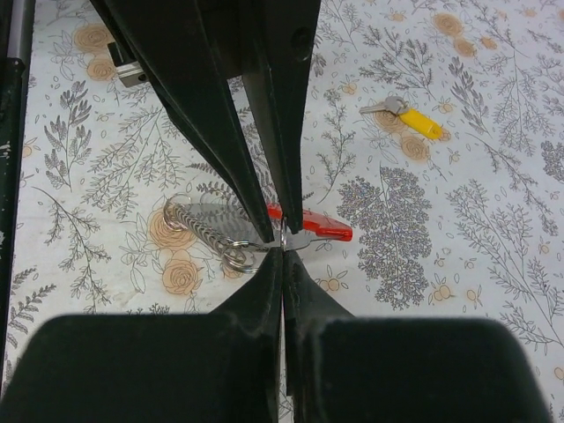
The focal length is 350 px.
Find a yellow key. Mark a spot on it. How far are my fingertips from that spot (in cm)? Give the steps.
Where the fingertips would meet: at (283, 258), depth ≈ 14.9 cm
Yellow key: at (411, 118), depth ≈ 34.7 cm
Ahead = object depth − fingertip depth = 34.7 − 14.9 = 19.8 cm
Right of the fingertips ≈ 12.9 cm
Down from the fingertips ≈ -11.7 cm
Total distance = √(ahead² + right² + down²) = √(19.8² + 12.9² + (-11.7)²) = 26.4 cm
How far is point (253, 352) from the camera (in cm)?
4.6
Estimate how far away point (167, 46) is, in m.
0.090
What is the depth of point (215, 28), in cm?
11.7
